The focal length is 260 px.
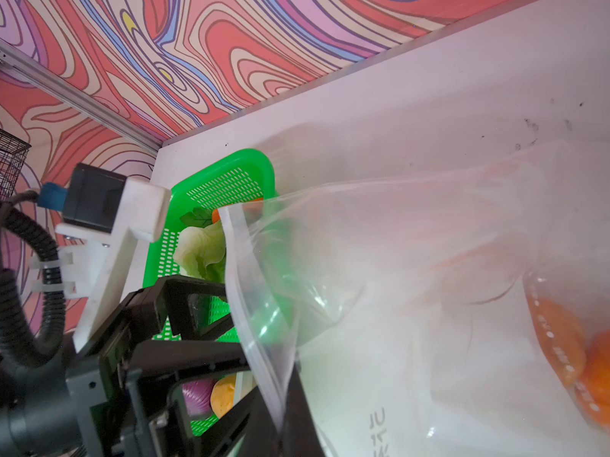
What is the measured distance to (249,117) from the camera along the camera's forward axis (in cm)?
56.1

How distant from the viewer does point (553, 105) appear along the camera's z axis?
11.56 inches

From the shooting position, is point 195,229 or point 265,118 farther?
point 265,118

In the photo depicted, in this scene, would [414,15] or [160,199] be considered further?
[414,15]

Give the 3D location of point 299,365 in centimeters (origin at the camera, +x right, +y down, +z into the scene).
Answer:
(-0.7, 14.2, 28.4)

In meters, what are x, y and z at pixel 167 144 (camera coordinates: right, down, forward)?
(-0.418, -0.238, 0.739)

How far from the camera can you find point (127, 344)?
13.9cm

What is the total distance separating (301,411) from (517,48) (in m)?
0.438

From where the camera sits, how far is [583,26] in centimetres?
30.3

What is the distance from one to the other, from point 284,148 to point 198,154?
28.3 centimetres

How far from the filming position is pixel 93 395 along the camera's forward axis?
0.338 ft

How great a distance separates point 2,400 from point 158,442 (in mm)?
88

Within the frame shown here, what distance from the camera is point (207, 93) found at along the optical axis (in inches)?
22.54

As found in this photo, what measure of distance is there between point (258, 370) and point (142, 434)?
0.061 meters

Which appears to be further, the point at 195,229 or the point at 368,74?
the point at 368,74

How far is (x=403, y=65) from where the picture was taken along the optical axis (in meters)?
0.401

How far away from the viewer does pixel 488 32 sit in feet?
1.158
